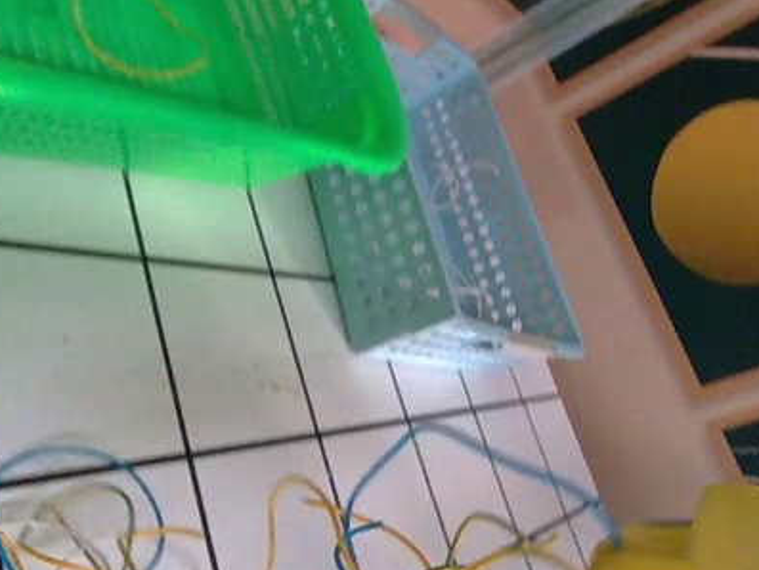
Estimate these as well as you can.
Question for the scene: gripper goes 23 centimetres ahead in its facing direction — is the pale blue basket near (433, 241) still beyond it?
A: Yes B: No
A: Yes
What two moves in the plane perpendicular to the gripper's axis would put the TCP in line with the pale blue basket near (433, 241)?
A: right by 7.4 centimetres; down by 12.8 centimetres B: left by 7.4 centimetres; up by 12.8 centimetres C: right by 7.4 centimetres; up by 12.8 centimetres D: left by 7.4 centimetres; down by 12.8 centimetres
A: right by 7.4 centimetres; down by 12.8 centimetres
